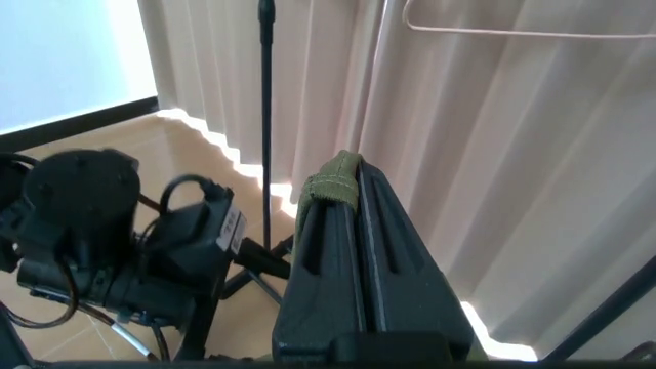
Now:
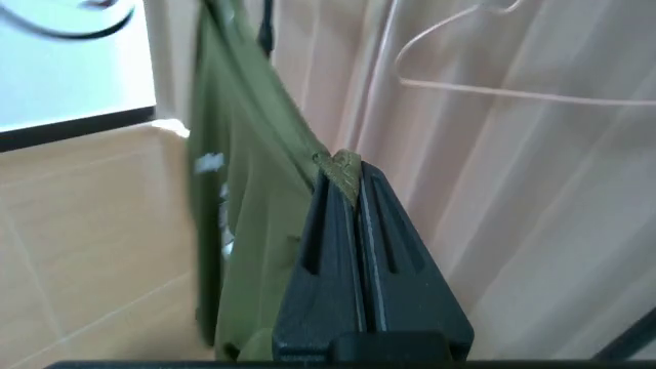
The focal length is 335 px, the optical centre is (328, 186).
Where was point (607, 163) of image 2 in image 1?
[621, 106]
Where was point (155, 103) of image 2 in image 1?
[156, 93]
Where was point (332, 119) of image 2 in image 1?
[338, 89]
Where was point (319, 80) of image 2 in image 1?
[322, 51]
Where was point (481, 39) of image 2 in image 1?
out of view
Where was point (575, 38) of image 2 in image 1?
out of view
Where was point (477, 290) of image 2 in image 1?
[493, 248]
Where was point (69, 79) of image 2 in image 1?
[71, 74]
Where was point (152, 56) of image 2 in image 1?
[151, 44]
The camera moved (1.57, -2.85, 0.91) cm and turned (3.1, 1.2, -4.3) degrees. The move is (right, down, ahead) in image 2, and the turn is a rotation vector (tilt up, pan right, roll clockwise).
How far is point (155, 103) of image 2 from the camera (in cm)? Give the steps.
Same point in image 1: (156, 93)
Lens distortion: small
With the camera's turn undone = (156, 93) rotated by (-3.1, -1.2, 4.3) degrees = (156, 99)
Parallax in y = 99 - 103 = -4 px, too small to triangulate
Estimated depth ~ 164.1 cm
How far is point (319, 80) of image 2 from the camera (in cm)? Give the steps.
Same point in image 1: (322, 51)
Lens distortion: small
With the camera's turn undone = (322, 51) rotated by (-3.1, -1.2, 4.3) degrees = (324, 71)
Parallax in y = 71 - 80 = -9 px, too small to triangulate
Estimated depth ~ 92.1 cm
